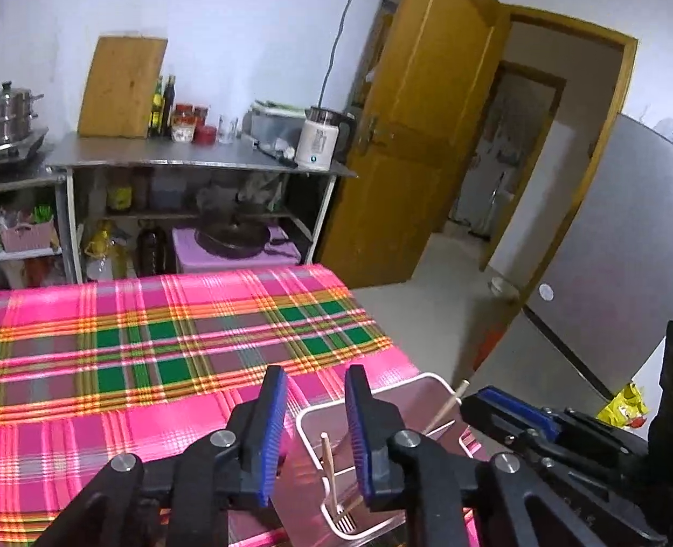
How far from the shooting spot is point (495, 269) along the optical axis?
291.7cm

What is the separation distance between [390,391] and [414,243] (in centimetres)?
188.2

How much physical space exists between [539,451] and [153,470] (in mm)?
161

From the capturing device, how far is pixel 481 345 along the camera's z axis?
6.235ft

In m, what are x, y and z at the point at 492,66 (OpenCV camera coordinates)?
(0.927, -1.220, 1.503)

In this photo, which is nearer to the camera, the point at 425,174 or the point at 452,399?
the point at 452,399

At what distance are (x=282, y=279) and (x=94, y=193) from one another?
1058 mm

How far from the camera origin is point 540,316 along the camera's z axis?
992mm

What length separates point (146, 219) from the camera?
1.34m

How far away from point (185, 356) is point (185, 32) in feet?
4.54

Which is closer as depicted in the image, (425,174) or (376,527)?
(376,527)

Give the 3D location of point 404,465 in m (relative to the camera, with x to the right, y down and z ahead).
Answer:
(0.017, 0.047, 0.071)

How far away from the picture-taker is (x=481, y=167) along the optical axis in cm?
340.7

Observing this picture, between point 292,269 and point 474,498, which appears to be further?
point 292,269

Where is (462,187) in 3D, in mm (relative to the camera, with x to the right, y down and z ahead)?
(1404, -957, 3413)

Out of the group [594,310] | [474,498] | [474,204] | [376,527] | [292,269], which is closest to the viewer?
[474,498]

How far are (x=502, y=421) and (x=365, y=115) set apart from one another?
1.41 m

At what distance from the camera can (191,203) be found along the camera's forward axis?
138.9cm

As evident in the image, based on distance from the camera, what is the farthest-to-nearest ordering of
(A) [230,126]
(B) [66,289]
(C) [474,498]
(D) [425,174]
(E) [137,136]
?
(D) [425,174]
(A) [230,126]
(E) [137,136]
(B) [66,289]
(C) [474,498]

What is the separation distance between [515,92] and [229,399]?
372.0 centimetres

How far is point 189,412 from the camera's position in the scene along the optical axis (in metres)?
0.32

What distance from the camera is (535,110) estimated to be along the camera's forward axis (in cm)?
260.3

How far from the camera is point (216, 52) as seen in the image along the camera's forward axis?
1153mm
